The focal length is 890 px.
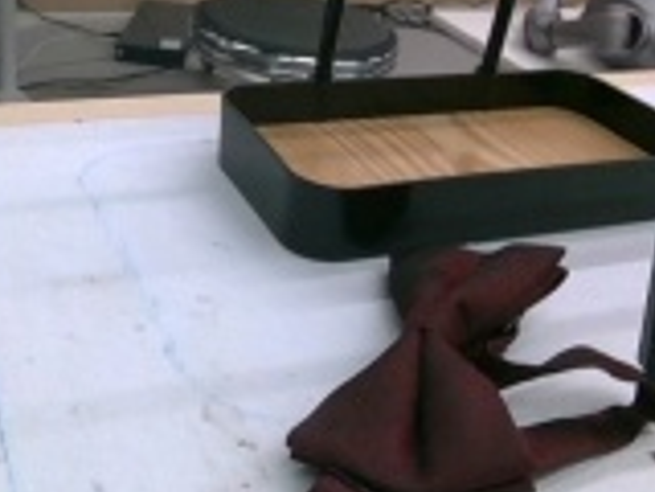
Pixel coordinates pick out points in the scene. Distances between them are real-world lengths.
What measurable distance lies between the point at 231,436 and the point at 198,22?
1.120 m

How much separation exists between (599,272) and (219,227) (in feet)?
0.469

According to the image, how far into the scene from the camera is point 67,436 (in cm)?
22.9

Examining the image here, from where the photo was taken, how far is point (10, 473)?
8.49 inches

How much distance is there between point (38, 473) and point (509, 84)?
310 mm

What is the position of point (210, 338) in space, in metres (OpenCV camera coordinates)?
(-0.037, 0.028, 0.275)

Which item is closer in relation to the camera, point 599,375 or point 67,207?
point 599,375

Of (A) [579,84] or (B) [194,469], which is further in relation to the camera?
(A) [579,84]

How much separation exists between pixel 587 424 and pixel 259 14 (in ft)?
3.785

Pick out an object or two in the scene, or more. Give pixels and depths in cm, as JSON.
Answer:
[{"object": "white foam mat", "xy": [173, 362], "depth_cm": 26.2}]

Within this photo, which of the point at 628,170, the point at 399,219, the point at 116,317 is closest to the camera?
the point at 116,317

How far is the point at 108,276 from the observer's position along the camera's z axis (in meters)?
0.293

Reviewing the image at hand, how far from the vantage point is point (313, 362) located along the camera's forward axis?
0.895 ft

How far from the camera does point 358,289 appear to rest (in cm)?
31.0

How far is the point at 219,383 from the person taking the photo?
25.7 centimetres

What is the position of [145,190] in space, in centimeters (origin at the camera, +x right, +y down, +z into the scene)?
(-7.3, -2.2, 34.7)

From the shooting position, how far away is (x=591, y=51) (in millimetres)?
2568

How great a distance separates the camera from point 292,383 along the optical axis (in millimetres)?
263
